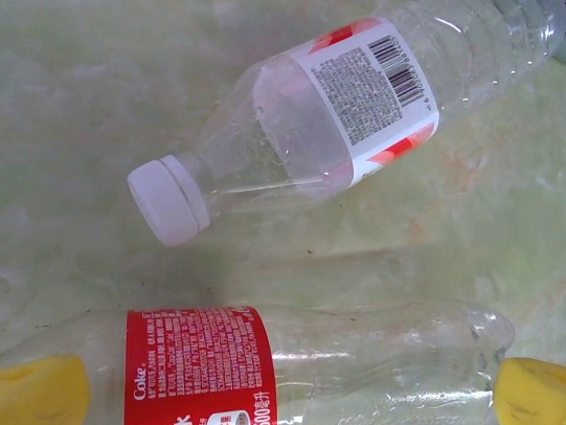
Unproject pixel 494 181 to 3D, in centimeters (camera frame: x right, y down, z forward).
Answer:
(13.1, -1.9, 25.3)

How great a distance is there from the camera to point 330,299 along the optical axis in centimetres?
20.4

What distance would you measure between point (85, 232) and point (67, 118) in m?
0.050

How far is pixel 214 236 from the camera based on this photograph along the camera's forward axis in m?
0.190

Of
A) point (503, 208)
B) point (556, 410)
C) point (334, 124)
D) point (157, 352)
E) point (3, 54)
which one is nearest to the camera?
point (556, 410)

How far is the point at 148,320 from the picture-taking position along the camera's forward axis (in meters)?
0.135

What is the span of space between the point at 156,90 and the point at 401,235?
0.145 metres

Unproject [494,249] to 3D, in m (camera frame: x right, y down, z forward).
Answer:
(0.127, 0.022, 0.245)

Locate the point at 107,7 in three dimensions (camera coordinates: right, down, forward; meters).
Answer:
(-0.081, -0.094, 0.190)

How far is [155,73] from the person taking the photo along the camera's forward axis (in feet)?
0.634

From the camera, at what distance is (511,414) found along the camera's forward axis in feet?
0.284

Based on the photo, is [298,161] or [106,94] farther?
[106,94]

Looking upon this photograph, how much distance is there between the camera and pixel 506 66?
0.625 ft

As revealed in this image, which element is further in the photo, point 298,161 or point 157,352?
point 298,161

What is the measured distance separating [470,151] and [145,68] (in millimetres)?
190

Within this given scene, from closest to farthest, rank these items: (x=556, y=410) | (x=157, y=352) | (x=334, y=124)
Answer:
(x=556, y=410), (x=157, y=352), (x=334, y=124)

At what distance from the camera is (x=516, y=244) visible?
9.90 inches

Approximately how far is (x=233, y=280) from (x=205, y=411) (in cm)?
7.6

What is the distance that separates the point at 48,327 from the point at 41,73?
10.7cm

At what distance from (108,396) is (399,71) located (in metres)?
0.152

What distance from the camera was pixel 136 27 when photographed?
19.4cm

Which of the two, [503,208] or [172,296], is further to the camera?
[503,208]

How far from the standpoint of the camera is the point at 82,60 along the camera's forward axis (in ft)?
0.601
